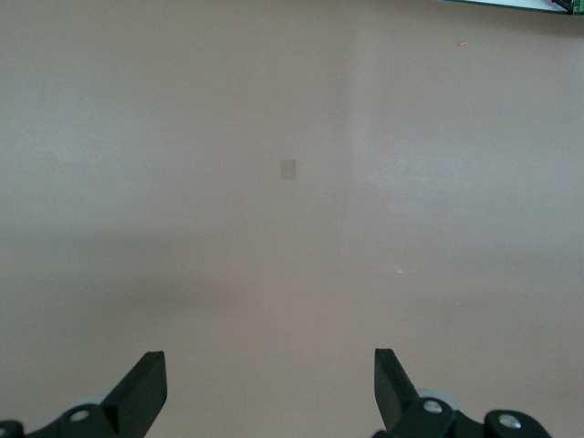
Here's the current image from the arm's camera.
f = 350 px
What's the distance from my viewpoint to pixel (85, 54)? Give it in cm. Tell me briefly.
From the viewpoint of this photo, pixel (85, 54) is 52.5 cm away.
For this image, determine the depth of pixel (26, 416). Give it in cm. Tell me briefly.
Pixel (26, 416) sits 56.5 cm from the camera.
Are the camera and pixel (95, 316) separated by more than 110 cm?
No
